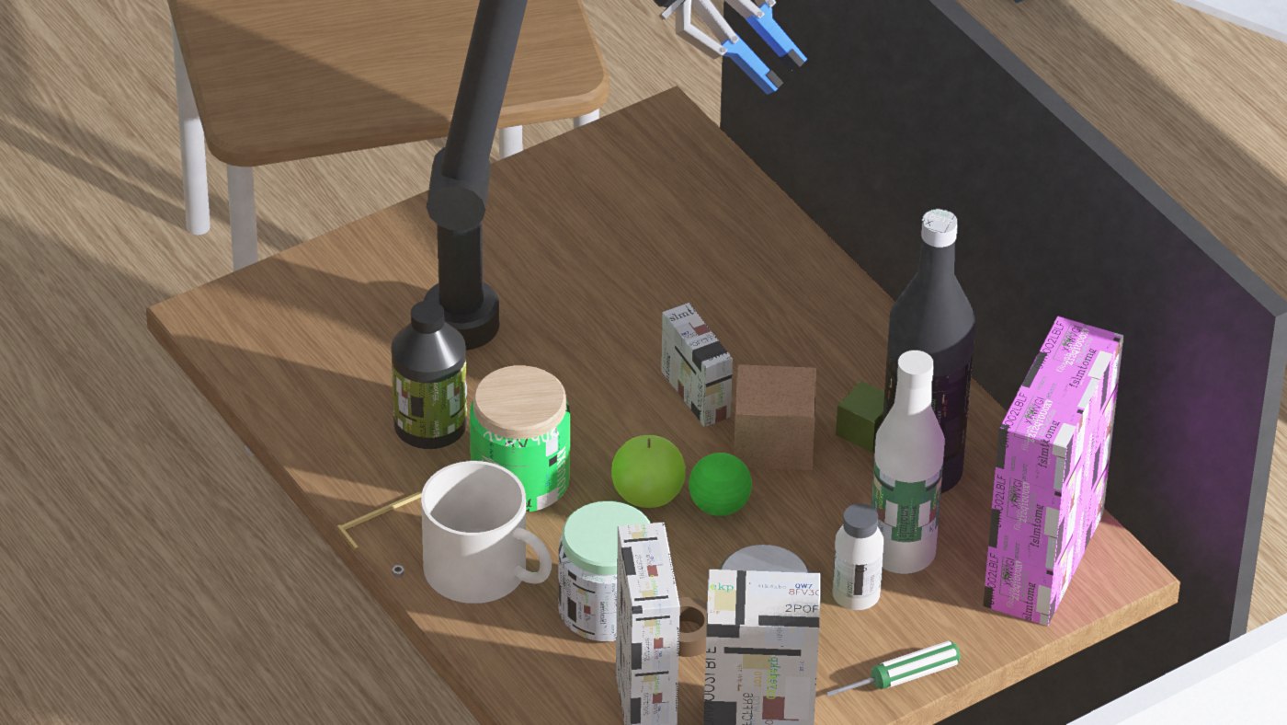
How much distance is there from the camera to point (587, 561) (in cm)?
404.0

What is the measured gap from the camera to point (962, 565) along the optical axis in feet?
13.705

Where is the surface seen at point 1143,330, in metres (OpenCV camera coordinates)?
(0.445, -0.028, 4.178)

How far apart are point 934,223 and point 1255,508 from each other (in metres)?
0.392

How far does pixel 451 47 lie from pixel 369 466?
93.5 cm

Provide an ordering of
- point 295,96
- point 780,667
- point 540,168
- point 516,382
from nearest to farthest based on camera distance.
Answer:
point 780,667
point 516,382
point 540,168
point 295,96

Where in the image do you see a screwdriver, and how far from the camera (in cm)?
[909,667], 406.0 cm

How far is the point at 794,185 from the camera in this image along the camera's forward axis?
183.14 inches

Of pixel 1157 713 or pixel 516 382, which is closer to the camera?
pixel 1157 713

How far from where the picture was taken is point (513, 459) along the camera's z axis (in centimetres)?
416.4

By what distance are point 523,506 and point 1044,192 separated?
1.837ft

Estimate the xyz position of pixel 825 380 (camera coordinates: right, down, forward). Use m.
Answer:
(0.168, 0.017, 4.347)

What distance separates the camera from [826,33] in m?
4.473

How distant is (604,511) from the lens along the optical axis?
4.082 metres

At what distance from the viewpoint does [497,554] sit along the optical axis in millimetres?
4102

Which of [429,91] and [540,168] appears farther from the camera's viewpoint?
[429,91]

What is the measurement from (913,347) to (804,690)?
0.350m

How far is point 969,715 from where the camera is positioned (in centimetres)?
477.0

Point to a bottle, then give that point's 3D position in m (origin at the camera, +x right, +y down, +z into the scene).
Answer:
(428, 379), at (-0.193, 0.015, 4.214)
